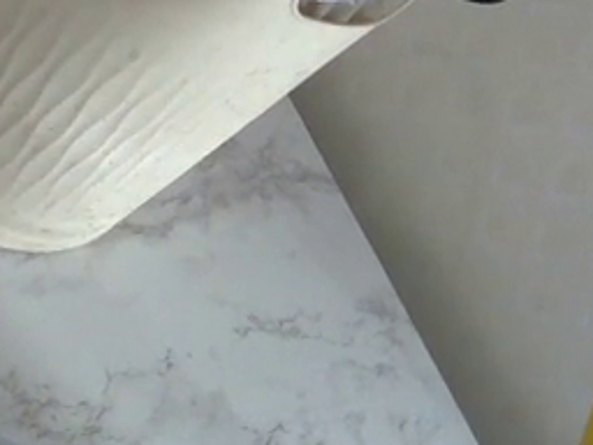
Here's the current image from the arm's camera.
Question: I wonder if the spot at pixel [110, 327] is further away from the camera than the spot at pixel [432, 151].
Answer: nope

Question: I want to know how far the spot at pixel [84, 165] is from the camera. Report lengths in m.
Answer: 0.464 meters

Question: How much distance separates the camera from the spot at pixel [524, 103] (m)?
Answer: 0.774 meters

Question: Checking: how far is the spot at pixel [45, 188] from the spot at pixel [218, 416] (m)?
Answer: 0.191 meters

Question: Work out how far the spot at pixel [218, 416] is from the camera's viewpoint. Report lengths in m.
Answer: 0.580 meters

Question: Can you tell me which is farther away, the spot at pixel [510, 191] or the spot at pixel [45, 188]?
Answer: the spot at pixel [510, 191]

